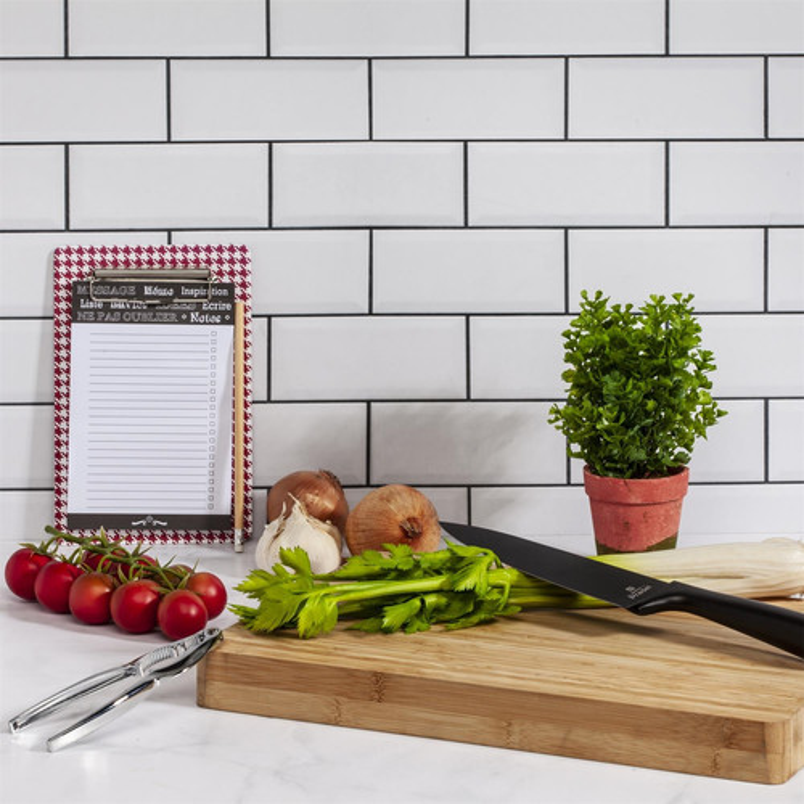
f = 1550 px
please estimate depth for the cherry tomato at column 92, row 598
Roughly 1.13 m
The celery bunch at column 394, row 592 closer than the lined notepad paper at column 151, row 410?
Yep
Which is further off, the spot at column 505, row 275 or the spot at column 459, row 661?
The spot at column 505, row 275
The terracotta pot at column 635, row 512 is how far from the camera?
Roughly 1.23 m
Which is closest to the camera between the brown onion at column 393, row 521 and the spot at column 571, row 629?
The spot at column 571, row 629
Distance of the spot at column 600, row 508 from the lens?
Roughly 1.24 m
